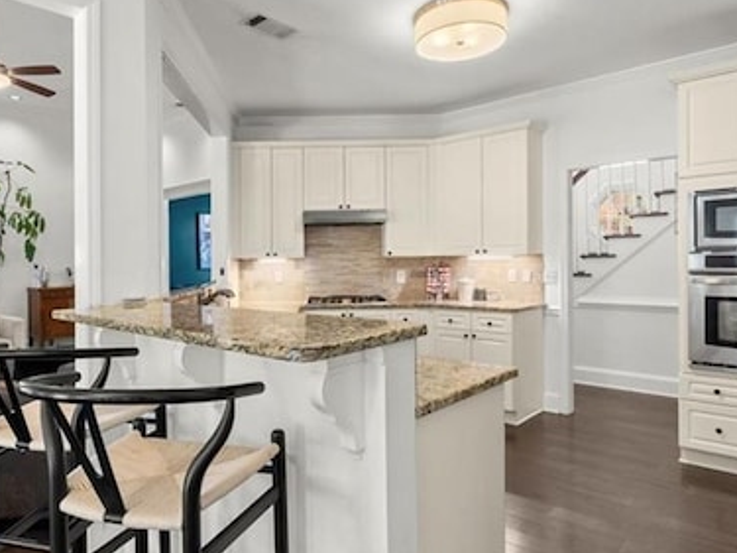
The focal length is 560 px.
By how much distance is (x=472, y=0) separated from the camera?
3175mm

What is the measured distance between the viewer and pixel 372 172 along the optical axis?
5.60 meters

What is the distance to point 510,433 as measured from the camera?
175 inches

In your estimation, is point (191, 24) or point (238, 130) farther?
point (238, 130)

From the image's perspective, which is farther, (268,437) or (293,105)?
(293,105)

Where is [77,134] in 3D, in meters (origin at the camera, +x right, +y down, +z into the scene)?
(-1.34, -0.65, 2.47)

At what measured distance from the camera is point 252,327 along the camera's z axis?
1529mm

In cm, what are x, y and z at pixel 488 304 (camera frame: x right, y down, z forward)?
(106, 25, 520)

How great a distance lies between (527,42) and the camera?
4.13m

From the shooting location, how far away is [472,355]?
4974 mm

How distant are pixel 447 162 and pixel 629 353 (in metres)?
2.80

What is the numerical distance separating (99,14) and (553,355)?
4.39 meters

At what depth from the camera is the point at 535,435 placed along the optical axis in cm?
440

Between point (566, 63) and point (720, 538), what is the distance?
3.42m

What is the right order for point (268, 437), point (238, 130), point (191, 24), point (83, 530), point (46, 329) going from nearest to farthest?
point (83, 530) → point (268, 437) → point (191, 24) → point (238, 130) → point (46, 329)

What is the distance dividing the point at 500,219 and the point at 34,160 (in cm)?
645

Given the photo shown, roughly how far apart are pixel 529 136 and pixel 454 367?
3.57 metres

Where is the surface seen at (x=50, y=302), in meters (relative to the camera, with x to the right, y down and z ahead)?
(-4.34, 0.35, 7.31)

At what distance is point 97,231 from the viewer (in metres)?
2.48

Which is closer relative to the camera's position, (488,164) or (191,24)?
(191,24)

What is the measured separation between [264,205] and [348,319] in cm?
414

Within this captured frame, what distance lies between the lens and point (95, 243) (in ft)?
8.11

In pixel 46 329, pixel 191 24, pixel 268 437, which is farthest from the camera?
pixel 46 329
